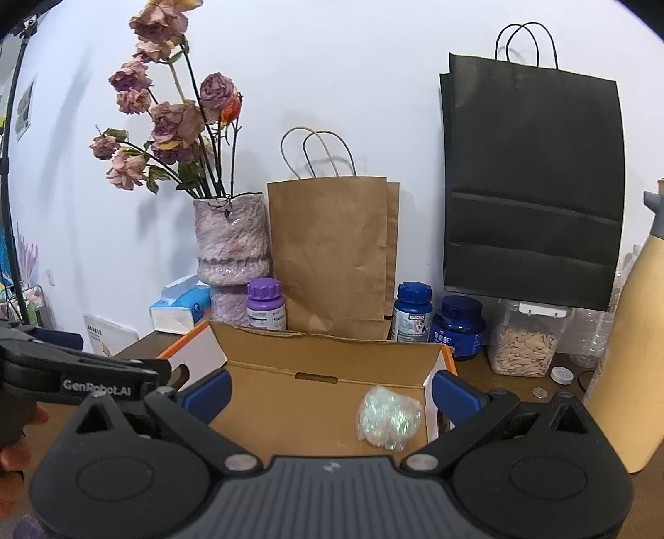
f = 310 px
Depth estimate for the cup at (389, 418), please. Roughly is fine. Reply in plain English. Relative to the camera, the cup at (389, 418) sits at a depth of 28 cm.
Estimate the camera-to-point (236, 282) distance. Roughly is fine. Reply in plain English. The z-distance from the camera to point (236, 282) is 49 cm.
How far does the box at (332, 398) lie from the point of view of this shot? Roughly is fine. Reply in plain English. Relative to the camera, the box at (332, 398) sits at a depth of 37 cm.
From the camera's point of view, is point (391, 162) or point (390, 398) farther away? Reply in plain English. Given point (390, 398) and point (391, 162), the farther one from the lens is point (391, 162).
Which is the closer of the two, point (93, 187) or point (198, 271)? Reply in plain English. Between point (93, 187) and point (198, 271), the one closer to the camera is point (198, 271).
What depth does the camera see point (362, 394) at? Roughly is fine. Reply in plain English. Measured from the camera, point (362, 394) is 38 cm away.
